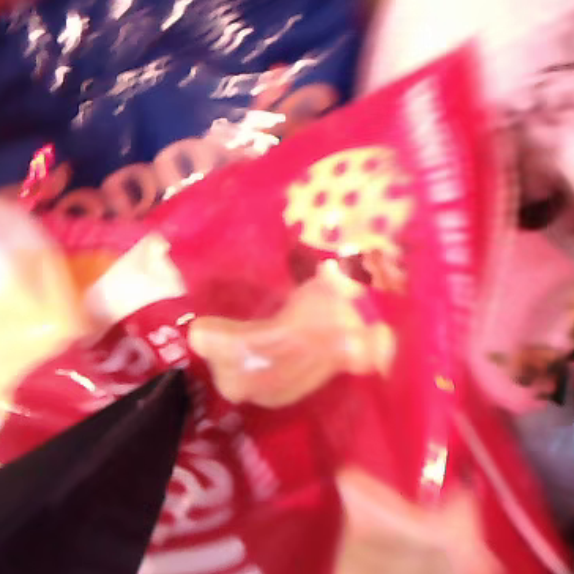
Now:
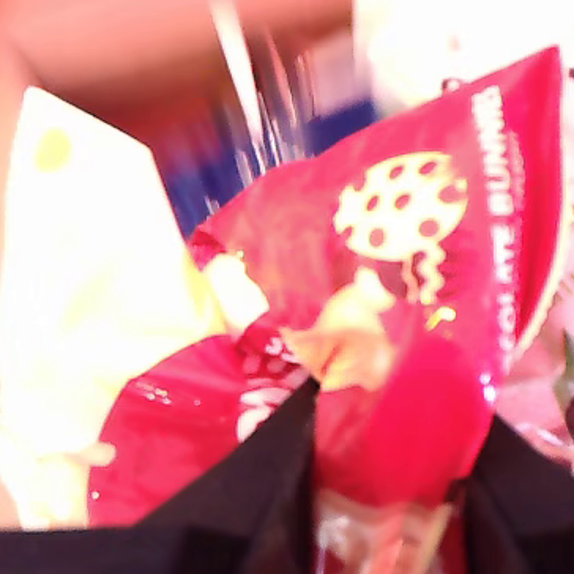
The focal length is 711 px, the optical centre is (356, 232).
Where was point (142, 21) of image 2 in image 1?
out of view
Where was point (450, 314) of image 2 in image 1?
moved
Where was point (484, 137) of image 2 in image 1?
moved
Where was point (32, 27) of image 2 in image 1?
out of view
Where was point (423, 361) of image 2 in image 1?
moved
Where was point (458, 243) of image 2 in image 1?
moved
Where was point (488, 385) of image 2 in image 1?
moved
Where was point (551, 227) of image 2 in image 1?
moved
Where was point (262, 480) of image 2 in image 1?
on the gripper
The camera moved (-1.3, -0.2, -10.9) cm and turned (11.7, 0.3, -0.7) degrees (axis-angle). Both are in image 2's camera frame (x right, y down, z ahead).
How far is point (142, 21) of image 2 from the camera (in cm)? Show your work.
Match in image 1: out of view, so can't triangulate
Depth by eye ≈ 33.7 cm
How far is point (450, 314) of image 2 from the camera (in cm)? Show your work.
Match in image 1: it moved, so can't triangulate
Depth by eye ≈ 8.7 cm
